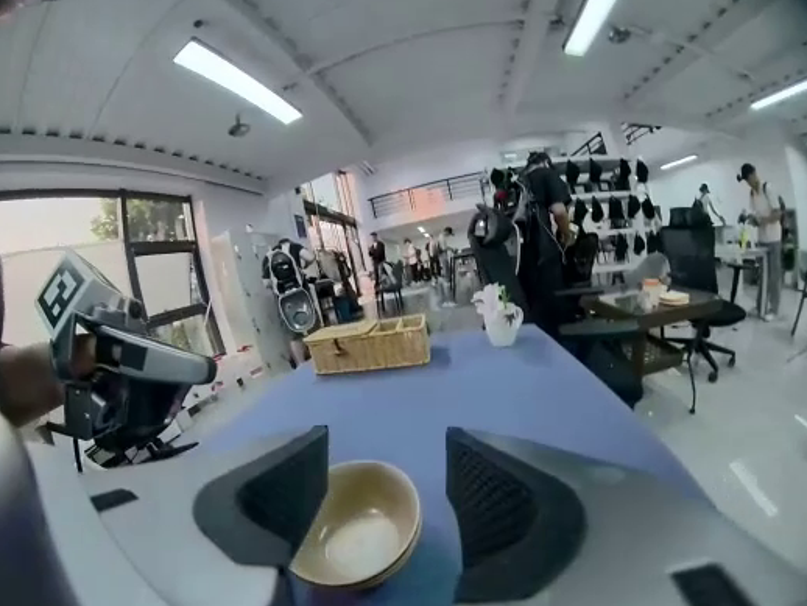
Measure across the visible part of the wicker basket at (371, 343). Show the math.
Real size ≈ 31.0 cm
Edges: (310, 352), (429, 338)
Size in the image = sqrt((429 - 310)^2 + (352 - 338)^2) = 120 px
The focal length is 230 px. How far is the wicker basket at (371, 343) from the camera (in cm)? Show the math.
Depth = focal length * real size / size in the image = 230 * 31.0 / 120 = 59.4 cm
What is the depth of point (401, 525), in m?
0.170
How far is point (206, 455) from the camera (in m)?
0.317
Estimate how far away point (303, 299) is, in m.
2.312
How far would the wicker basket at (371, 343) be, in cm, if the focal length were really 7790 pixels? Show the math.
Depth = focal length * real size / size in the image = 7790 * 31.0 / 120 = 2012.4 cm
